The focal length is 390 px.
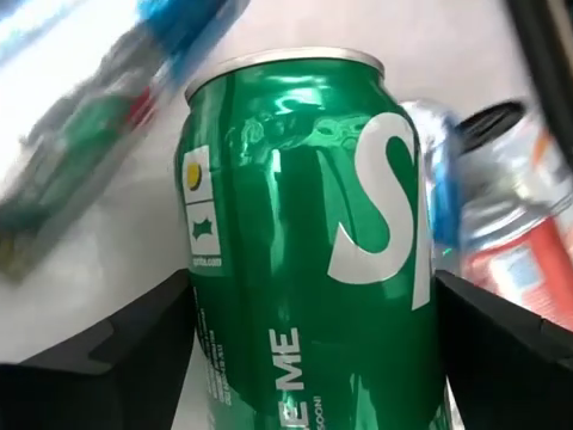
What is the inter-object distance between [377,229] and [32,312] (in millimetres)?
101

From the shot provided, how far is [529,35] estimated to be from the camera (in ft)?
1.222

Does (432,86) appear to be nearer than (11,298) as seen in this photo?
No

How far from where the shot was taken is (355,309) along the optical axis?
0.236 feet

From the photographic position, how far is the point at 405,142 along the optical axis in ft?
0.260

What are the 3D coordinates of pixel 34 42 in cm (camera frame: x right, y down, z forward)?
(-5.3, -3.6, 7.8)

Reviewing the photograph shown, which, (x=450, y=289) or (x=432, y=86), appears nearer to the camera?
(x=450, y=289)

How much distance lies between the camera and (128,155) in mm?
135

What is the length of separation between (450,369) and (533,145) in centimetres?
17.7

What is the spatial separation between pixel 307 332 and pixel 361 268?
1.6 cm

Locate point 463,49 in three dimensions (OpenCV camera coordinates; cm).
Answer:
(13.8, -13.0, 30.8)

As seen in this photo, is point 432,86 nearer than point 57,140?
No

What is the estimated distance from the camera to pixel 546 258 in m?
0.178

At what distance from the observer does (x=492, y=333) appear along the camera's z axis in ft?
0.247

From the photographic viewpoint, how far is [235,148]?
74 millimetres

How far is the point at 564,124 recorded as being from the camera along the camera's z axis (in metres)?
0.370

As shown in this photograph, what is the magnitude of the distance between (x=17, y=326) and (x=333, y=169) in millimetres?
100
